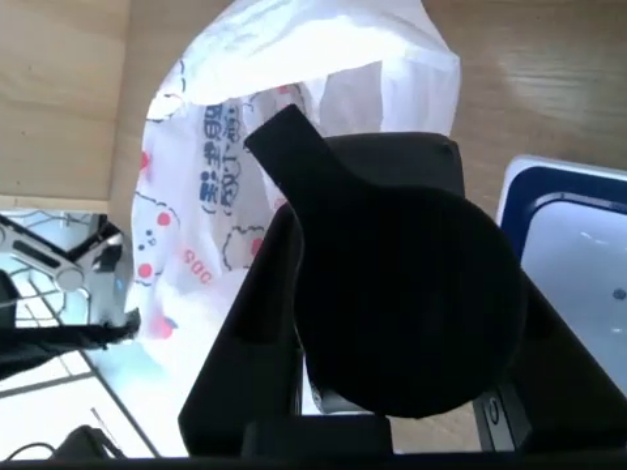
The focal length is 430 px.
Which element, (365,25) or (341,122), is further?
(341,122)

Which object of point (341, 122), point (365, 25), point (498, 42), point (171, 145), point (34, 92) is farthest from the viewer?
point (34, 92)

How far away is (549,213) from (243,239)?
0.278 metres

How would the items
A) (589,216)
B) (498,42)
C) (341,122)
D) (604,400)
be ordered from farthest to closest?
(341,122), (498,42), (589,216), (604,400)

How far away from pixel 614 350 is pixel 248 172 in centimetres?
30.8

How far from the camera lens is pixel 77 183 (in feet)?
2.035

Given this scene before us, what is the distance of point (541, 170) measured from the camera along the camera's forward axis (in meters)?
0.158

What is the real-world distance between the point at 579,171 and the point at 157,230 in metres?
0.306

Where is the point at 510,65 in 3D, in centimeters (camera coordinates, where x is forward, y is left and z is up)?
(23.4, -11.1, 9.6)

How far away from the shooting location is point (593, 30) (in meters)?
0.205

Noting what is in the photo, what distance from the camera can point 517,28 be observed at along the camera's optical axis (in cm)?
23.2

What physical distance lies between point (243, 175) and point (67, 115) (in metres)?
0.345

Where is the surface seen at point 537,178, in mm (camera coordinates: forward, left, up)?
(159, -86, 22)

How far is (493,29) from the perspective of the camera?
241 mm

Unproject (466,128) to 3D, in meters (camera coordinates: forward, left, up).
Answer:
(0.253, -0.093, 0.065)

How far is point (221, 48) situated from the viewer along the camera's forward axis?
0.891ft

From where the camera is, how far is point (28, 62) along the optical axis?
1.763 feet

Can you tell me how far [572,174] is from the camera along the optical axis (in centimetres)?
14.9

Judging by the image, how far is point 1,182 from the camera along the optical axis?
0.565 metres

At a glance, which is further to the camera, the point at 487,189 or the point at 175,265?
the point at 175,265

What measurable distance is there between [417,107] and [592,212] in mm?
133

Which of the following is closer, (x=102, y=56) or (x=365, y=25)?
(x=365, y=25)

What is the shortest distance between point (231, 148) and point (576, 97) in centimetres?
27.6
